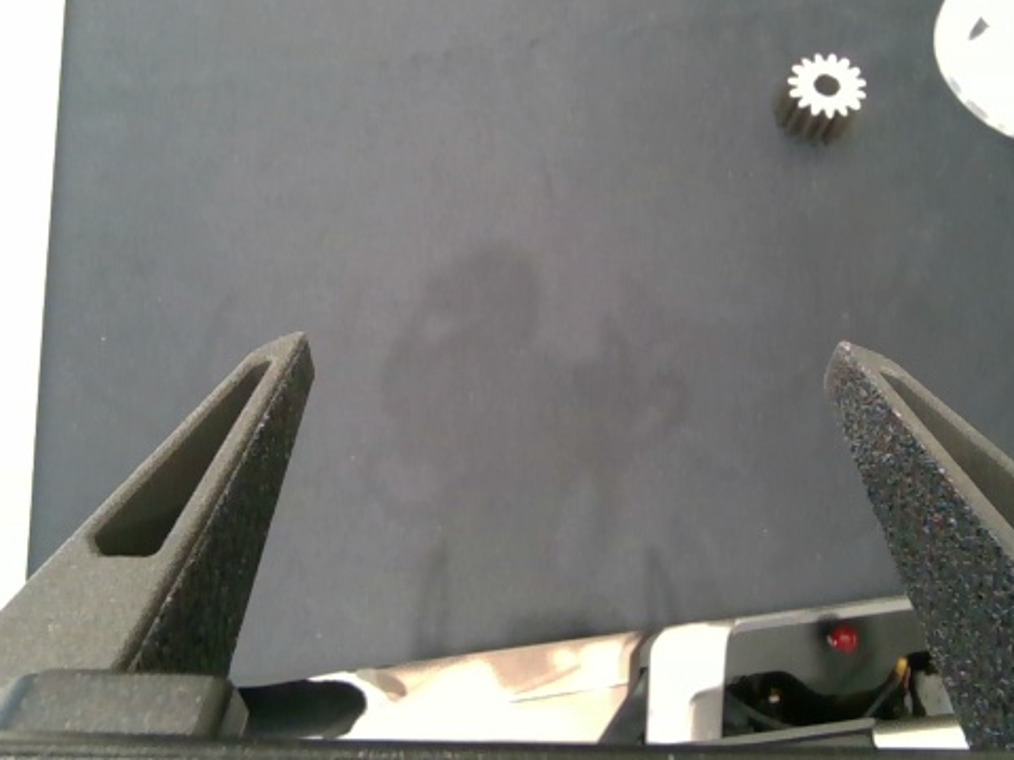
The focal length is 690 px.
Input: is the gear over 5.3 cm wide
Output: no
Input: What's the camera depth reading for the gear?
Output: 39.2 cm
